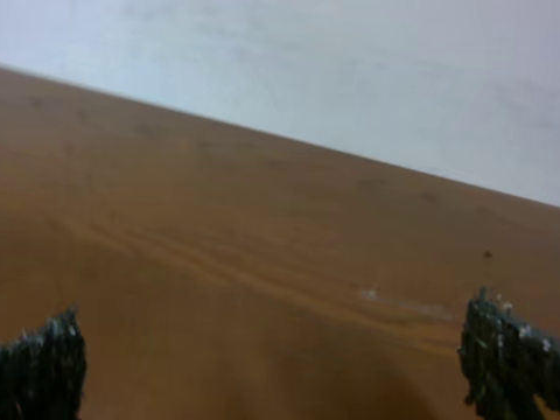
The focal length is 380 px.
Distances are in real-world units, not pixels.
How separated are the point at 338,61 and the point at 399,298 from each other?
0.35 m

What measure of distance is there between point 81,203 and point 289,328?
0.26 m

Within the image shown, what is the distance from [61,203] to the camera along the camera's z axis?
39.0 centimetres

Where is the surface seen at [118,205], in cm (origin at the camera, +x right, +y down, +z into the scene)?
(-17.5, -0.4, 40.2)

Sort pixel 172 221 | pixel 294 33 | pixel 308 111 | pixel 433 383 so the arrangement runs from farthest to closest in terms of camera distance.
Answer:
pixel 308 111
pixel 294 33
pixel 172 221
pixel 433 383

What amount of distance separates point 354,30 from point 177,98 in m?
0.30

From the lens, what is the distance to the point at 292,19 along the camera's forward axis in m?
0.53

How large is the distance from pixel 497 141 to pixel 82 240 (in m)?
0.55

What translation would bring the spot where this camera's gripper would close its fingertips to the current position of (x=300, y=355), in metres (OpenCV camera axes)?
(0.019, 0.074, 0.189)

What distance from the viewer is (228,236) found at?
390 millimetres

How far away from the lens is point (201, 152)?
1.759 feet

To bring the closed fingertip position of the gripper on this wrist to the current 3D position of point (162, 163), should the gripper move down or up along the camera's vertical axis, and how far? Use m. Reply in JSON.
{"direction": "up", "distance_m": 0.095}

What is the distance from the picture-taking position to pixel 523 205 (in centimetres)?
55.3

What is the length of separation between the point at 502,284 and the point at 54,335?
42.0cm

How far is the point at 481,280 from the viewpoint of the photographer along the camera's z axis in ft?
1.29

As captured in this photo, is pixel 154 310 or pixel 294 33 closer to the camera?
pixel 154 310

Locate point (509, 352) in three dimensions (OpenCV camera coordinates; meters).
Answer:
(0.046, 0.029, 0.077)

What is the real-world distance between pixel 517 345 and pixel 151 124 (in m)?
0.60

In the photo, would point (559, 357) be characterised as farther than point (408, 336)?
No

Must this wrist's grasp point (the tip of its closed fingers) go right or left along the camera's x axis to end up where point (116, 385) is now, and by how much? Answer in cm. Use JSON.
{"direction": "left", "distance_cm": 10.2}

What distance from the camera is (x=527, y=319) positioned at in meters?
0.36

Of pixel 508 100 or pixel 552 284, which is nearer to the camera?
pixel 552 284

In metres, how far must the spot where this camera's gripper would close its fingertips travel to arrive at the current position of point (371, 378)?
0.21

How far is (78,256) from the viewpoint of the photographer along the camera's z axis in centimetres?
33.1

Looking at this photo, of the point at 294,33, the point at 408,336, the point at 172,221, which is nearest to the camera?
the point at 408,336

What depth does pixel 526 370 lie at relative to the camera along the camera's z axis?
0.07 m

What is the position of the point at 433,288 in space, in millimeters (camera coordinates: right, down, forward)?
(148, 76, 371)
